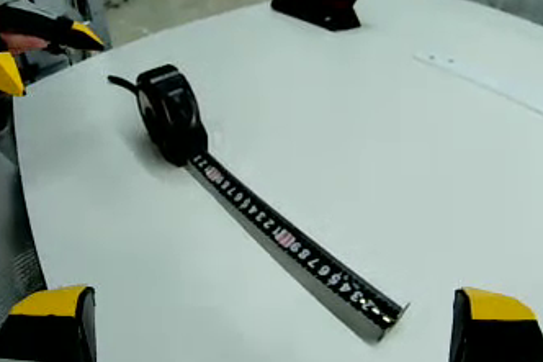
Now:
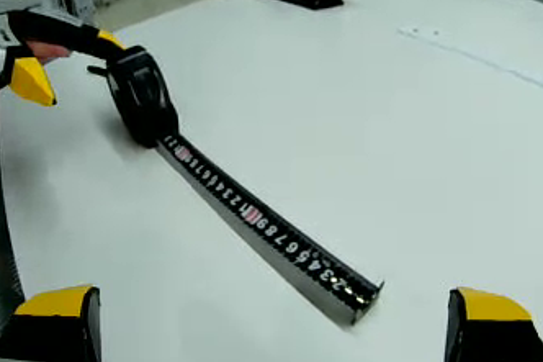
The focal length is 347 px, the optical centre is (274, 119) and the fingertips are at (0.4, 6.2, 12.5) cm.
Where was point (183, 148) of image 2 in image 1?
[214, 169]
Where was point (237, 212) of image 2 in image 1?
[271, 235]
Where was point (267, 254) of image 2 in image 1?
[301, 277]
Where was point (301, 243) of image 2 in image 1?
[333, 266]
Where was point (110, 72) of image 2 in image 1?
[141, 90]
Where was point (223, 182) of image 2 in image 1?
[255, 205]
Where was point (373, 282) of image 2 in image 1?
[398, 303]
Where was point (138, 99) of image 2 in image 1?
[171, 118]
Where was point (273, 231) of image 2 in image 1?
[306, 255]
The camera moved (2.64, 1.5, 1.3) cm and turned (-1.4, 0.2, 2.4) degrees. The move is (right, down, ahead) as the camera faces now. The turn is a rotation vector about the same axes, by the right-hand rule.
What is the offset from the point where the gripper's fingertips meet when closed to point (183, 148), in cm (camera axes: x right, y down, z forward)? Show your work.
In image 1: (214, 169)
Lens distortion: small
Corrected for the turn = (214, 169) rotated by (1.4, -0.2, -2.4) degrees = (215, 163)
Disparity in x = 215 − 183 = 32 px
Pixels from centre = 215 − 274 = -59 px
Depth = (focal length × move right − pixels from centre × move ahead) ÷ disparity = (347 × 2.64 − (-59) × 1.3) ÷ 32 = (916.08 − (-76.7)) ÷ 32 = 992.78 ÷ 32 = 31.0 cm
Right of the camera ≈ -8.3 cm
Down from the camera ≈ 2.6 cm
Offset = (right, down, depth) − fingertips = (-8.3, 2.6, 31.0) − (0.4, 6.2, 12.5) = (-8.7, -3.6, 18.5) cm
Between the fingers? no
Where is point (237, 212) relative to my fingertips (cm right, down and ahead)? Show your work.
In image 1: (271, 235)
Lens distortion: small
Corrected for the turn = (271, 235) rotated by (1.4, -0.2, -2.4) degrees = (274, 226)
Disparity in x = 274 − 237 = 37 px
Pixels from centre = 274 − 274 = 0 px
Depth = (focal length × move right − pixels from centre × move ahead) ÷ disparity = (347 × 2.64 − 0 × 1.3) ÷ 37 = (916.08 − 0) ÷ 37 = 916.08 ÷ 37 = 24.8 cm
Right of the camera ≈ -2.7 cm
Down from the camera ≈ 6.8 cm
Offset = (right, down, depth) − fingertips = (-2.7, 6.8, 24.8) − (0.4, 6.2, 12.5) = (-3.1, 0.6, 12.3) cm
Between the fingers? no
